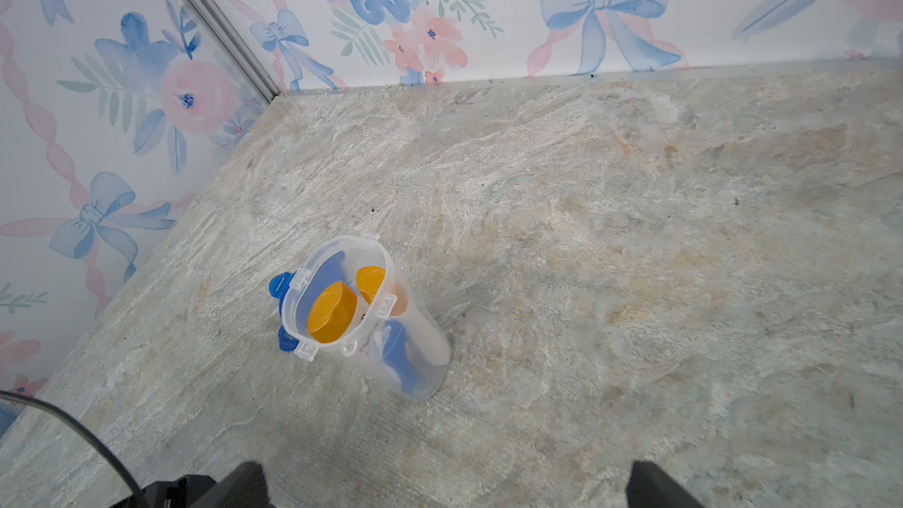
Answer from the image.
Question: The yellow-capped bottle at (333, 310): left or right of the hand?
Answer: Left, judging by the image.

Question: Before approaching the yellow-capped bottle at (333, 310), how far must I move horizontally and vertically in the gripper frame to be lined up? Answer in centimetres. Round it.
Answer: It's 9 centimetres left and 6 centimetres down.

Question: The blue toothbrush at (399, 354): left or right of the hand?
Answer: Left, judging by the image.

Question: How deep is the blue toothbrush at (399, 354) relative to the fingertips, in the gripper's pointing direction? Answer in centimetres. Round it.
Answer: Approx. 16 centimetres.

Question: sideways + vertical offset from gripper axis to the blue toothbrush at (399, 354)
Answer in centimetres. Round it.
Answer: Move 4 centimetres left and 9 centimetres down.

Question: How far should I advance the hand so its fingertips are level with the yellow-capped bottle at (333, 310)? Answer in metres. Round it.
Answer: 0.17 metres from the fingertips.

